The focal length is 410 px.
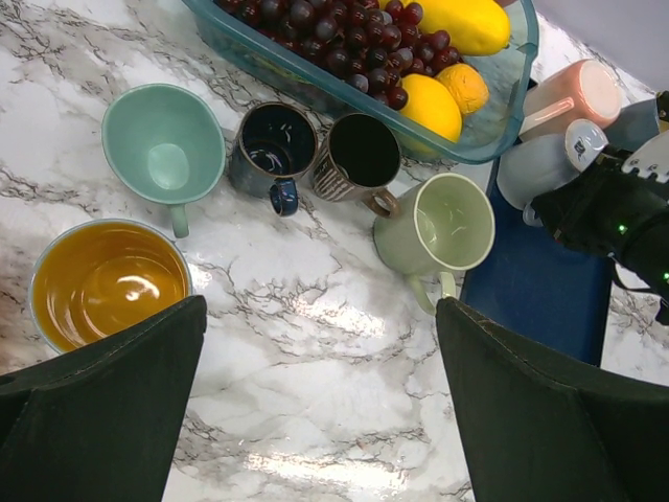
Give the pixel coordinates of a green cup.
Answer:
[439,225]

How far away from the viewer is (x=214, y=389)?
0.350 m

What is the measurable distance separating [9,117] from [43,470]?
36.4 centimetres

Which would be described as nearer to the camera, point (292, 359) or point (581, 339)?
point (292, 359)

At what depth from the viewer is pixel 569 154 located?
42.2 cm

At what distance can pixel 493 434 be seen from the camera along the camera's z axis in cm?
9.7

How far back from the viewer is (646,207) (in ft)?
1.087

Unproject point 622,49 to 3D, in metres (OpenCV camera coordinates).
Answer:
(0.429, -0.311, 0.610)

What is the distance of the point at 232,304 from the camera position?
0.366 metres

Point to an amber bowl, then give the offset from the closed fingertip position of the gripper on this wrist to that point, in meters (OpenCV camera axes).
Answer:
(105, 282), offset (-0.178, 0.003, 0.173)

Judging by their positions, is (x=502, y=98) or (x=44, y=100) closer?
(x=44, y=100)

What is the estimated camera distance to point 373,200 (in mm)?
375

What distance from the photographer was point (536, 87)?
0.507 metres

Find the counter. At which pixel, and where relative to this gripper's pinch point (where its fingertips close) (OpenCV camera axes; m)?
(314, 418), offset (-0.015, 0.132, 0.229)

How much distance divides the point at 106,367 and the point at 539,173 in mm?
467

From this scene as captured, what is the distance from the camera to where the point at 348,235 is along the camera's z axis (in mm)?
419

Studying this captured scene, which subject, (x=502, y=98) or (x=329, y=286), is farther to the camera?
(x=502, y=98)

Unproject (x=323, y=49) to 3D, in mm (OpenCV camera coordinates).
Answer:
(-12, -184, 364)

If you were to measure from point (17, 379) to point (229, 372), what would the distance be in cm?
29.2

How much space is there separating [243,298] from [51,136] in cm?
20.6
